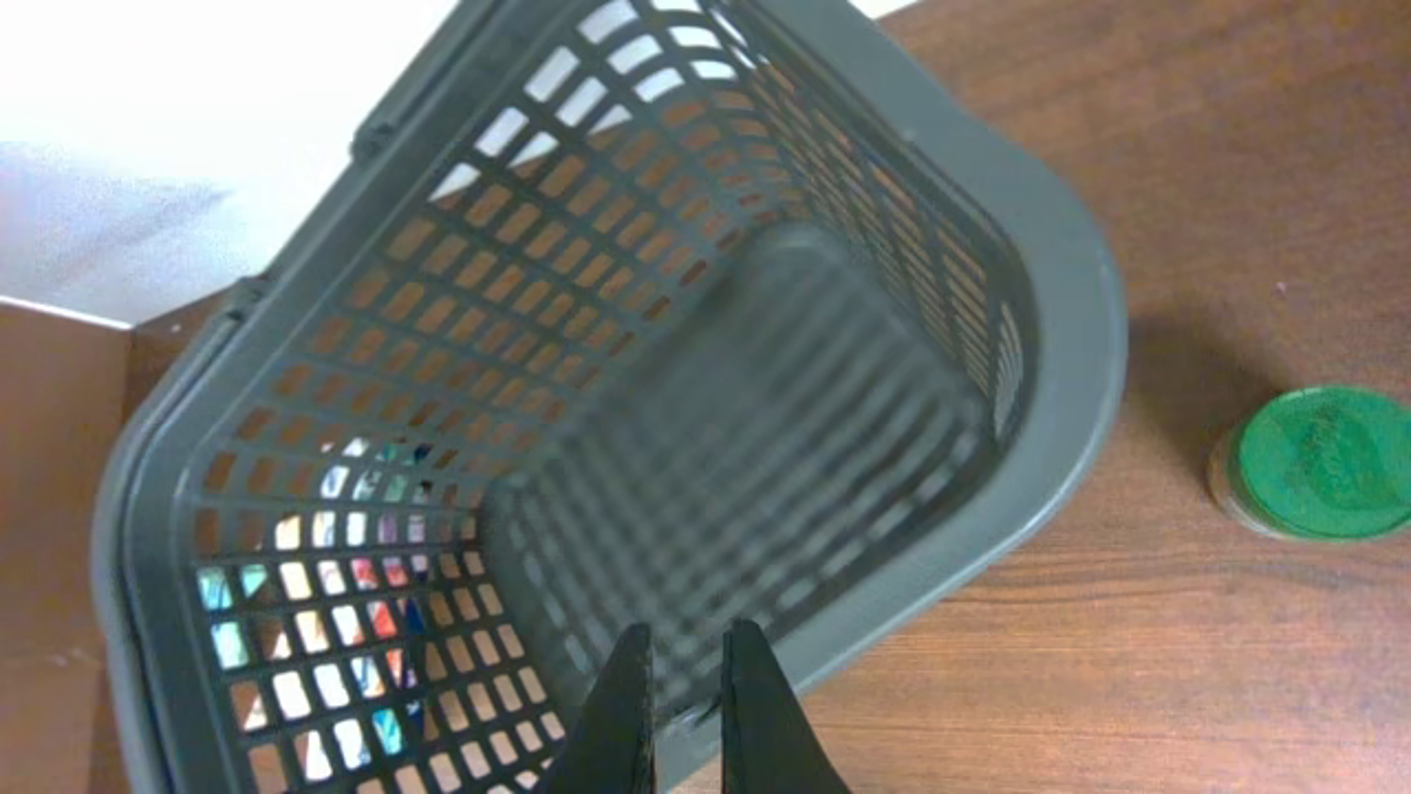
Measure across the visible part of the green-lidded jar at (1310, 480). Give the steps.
Actual span ≈ 6.4 cm
Edges: (1310, 389), (1310, 539)
Span in pixels = 539 − 389 = 150 px
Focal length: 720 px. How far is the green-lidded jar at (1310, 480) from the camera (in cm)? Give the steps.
Depth = focal length × actual span / span in pixels = 720 × 6.4 / 150 = 30.7 cm
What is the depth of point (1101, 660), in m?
0.40
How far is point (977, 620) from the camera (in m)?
0.43
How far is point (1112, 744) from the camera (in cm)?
38.7
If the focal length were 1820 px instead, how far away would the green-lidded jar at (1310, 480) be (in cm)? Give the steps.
Depth = focal length × actual span / span in pixels = 1820 × 6.4 / 150 = 77.7 cm
